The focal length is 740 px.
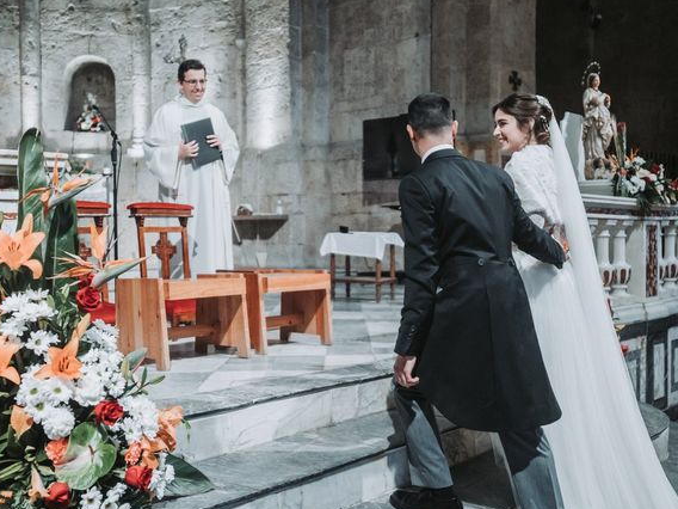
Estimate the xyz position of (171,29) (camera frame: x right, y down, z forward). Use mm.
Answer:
(-2702, -3628, 11998)

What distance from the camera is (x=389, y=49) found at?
1079cm

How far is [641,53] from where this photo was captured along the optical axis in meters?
15.6

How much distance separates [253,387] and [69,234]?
1.32 metres

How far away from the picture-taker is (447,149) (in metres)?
2.75

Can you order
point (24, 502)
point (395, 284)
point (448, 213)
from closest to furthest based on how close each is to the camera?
point (24, 502)
point (448, 213)
point (395, 284)

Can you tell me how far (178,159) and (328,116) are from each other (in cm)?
650

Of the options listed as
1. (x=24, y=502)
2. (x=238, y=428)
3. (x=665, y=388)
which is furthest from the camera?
(x=665, y=388)

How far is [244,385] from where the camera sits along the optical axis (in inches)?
134

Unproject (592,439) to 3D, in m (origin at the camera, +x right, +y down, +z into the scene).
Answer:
(1.08, 0.79, 3.14)

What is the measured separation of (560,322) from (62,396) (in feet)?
6.78

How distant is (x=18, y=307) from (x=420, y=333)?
1.34m

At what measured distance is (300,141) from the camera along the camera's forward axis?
11.4 m

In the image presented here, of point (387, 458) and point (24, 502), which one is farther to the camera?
point (387, 458)

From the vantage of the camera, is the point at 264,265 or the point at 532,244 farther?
the point at 264,265

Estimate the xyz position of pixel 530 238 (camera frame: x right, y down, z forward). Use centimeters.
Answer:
(76, -6, 293)

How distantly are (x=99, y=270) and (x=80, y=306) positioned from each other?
0.12m

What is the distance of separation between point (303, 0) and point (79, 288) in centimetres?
993

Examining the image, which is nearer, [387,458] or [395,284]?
[387,458]

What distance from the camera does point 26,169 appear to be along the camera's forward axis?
2.30 metres

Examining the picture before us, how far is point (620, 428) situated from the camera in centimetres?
321

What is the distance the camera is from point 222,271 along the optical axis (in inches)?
179

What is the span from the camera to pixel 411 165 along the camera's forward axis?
10063mm
